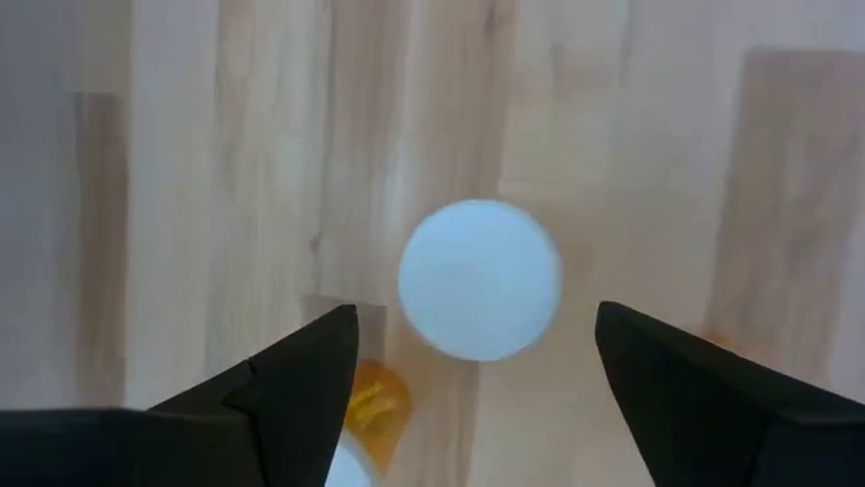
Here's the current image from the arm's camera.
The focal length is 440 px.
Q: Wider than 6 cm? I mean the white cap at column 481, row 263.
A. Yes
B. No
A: B
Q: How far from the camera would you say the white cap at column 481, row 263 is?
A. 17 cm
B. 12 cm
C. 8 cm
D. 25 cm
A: B
